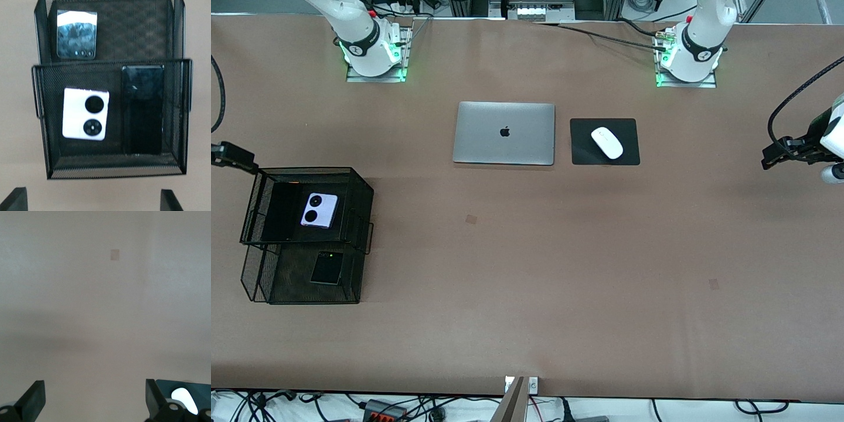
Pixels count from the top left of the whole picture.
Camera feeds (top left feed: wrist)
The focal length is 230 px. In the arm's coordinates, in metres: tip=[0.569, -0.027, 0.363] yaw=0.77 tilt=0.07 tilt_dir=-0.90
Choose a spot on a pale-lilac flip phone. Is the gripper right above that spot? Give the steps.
Pale-lilac flip phone: pixel (85, 114)
Where the gripper would land: (103, 122)
Gap right in the picture ≈ -0.031 m
Gap up in the picture ≈ 0.014 m
Picture right, in the arm's axes = (cos(yaw), sin(yaw)) = (cos(0.77), sin(0.77)) = (0.718, 0.696)
Picture up, in the arm's axes = (-sin(yaw), cos(yaw)) = (-0.696, 0.718)
Move = gap right * picture right + gap up * picture up = -0.031 * (0.718, 0.696) + 0.014 * (-0.696, 0.718) = (-0.032, -0.012) m
Target = tip + move = (0.569, -0.027) + (-0.032, -0.012) = (0.537, -0.039) m
Length of the move = sqrt((-0.032)^2 + (-0.012)^2) = 0.034 m
Lined up (within 0.02 m)? 0.034 >= 0.02, so no
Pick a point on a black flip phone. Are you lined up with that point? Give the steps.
Black flip phone: pixel (77, 34)
Where the gripper would land: (103, 122)
Gap right in the picture ≈ -0.048 m
Gap up in the picture ≈ 0.153 m
Picture right, in the arm's axes = (cos(yaw), sin(yaw)) = (cos(0.77), sin(0.77)) = (0.718, 0.696)
Picture up, in the arm's axes = (-sin(yaw), cos(yaw)) = (-0.696, 0.718)
Move = gap right * picture right + gap up * picture up = -0.048 * (0.718, 0.696) + 0.153 * (-0.696, 0.718) = (-0.141, 0.076) m
Target = tip + move = (0.569, -0.027) + (-0.141, 0.076) = (0.428, 0.049) m
Length of the move = sqrt((-0.141)^2 + 0.076^2) = 0.160 m
Lined up (within 0.02 m)? 0.160 >= 0.02, so no
